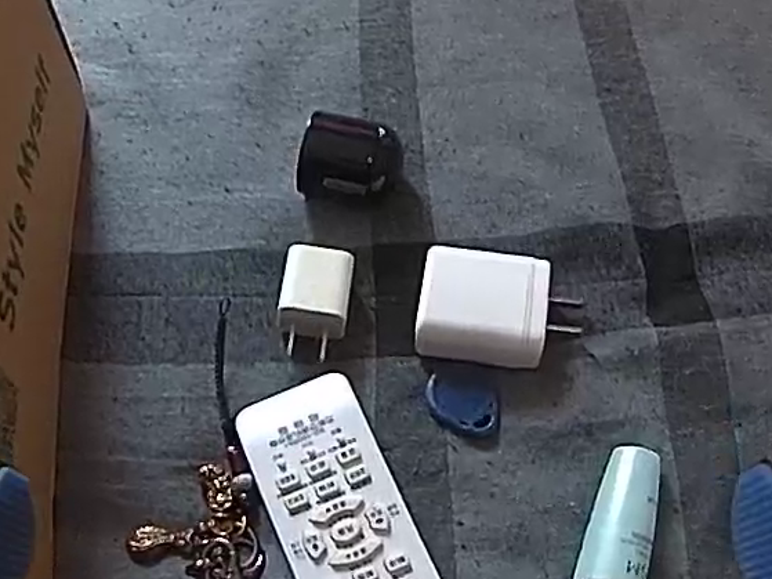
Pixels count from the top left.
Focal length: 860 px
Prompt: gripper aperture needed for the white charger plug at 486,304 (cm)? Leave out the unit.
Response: 4.4

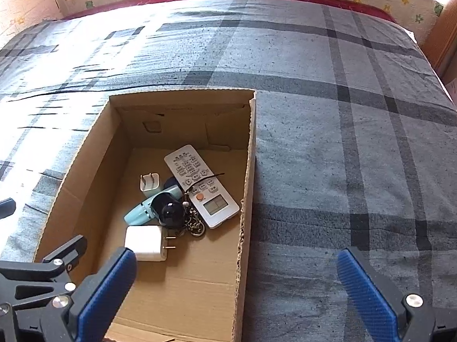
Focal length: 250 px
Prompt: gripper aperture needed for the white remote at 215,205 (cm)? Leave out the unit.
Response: 4.1

